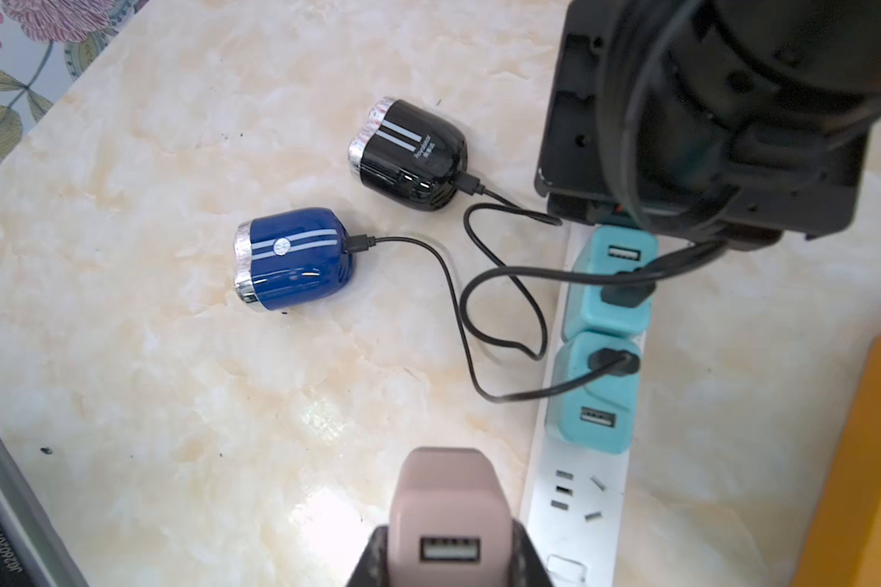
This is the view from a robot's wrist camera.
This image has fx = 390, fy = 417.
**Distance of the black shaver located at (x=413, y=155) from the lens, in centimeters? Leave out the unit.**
23.1

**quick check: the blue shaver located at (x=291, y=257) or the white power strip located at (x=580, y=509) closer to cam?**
white power strip

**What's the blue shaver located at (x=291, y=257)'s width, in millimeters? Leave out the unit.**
66

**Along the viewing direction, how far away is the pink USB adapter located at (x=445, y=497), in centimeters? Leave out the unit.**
8.1

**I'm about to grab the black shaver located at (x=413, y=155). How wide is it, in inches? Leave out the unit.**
2.7

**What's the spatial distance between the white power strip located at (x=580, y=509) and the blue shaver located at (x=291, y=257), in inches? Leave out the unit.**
7.8

